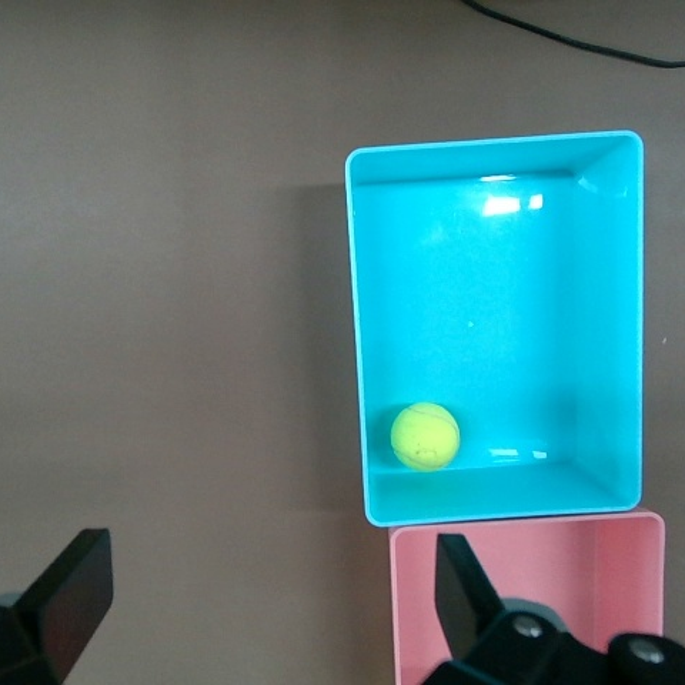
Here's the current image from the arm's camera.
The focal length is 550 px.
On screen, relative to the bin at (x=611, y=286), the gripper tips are lower.
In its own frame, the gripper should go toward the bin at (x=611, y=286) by 11.0 inches to the right and 2.9 inches up.
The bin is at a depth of 19.4 inches.
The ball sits 14.4 inches from the gripper's fingertips.
